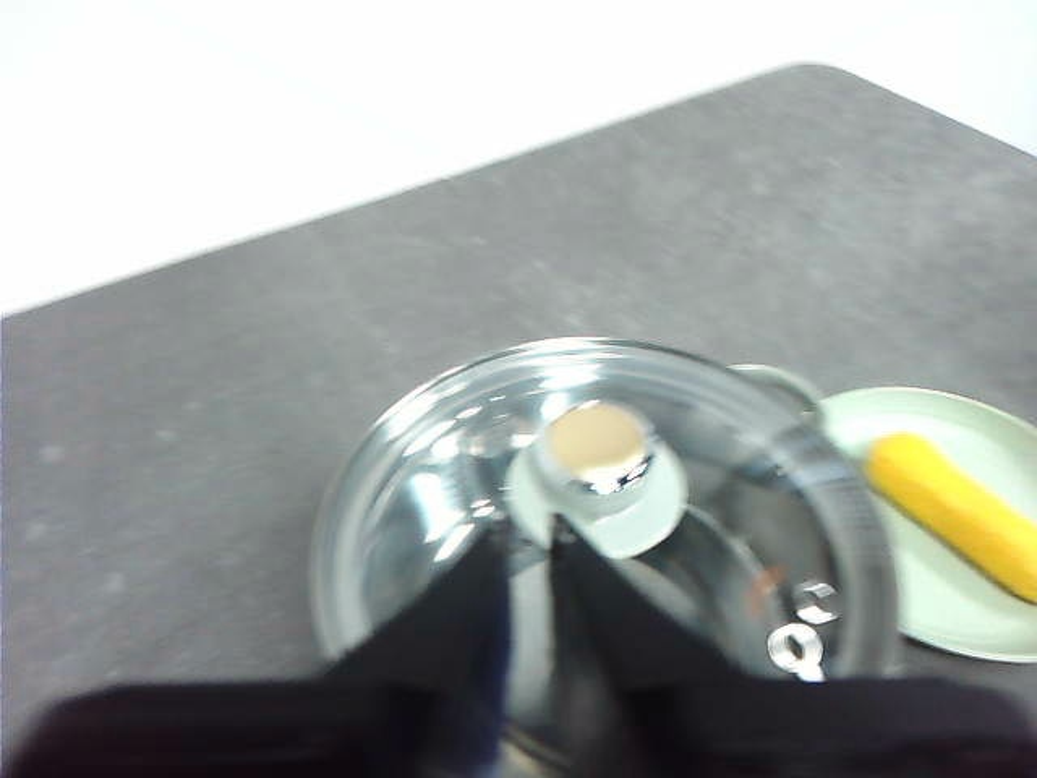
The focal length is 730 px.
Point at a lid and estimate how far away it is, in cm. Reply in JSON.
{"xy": [754, 485], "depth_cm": 37.4}
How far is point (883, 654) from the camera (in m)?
0.282
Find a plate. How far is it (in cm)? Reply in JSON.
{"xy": [956, 608], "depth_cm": 42.7}
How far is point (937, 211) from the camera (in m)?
0.709
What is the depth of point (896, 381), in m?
0.558
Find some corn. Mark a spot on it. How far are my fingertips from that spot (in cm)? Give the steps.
Where the fingertips would meet: pixel (530, 538), depth ≈ 13.3 cm
Corn: pixel (904, 465), depth ≈ 46.8 cm
Ahead = object depth − fingertip depth = 46.8 − 13.3 = 33.5 cm
Right of the fingertips ≈ 23.7 cm
Down from the fingertips ≈ 2.1 cm
Straight-line distance = √(ahead² + right² + down²) = √(33.5² + 23.7² + 2.1²) = 41.1 cm
